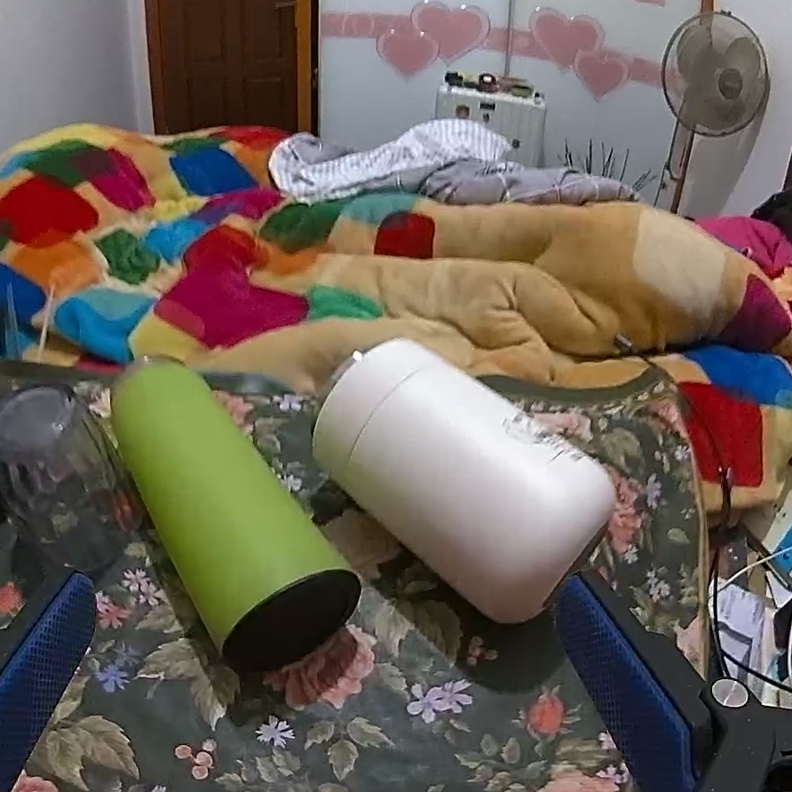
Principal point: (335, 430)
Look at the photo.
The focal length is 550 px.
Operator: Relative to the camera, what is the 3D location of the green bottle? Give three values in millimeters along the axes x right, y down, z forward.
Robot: (-18, 61, 192)
